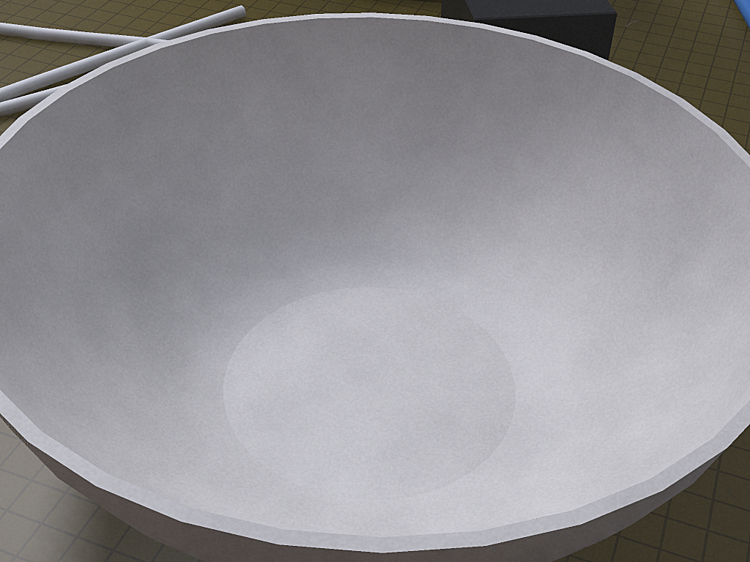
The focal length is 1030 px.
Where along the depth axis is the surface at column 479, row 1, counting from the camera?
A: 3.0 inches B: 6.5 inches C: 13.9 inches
C
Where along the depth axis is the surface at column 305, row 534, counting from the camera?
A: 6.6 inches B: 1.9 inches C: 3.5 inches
A
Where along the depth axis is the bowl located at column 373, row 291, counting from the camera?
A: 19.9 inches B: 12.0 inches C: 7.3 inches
B
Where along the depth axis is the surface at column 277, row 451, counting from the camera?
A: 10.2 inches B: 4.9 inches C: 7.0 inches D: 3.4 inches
A
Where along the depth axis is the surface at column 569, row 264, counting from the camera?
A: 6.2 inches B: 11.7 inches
B
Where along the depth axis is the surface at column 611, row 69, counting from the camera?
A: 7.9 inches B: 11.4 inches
B
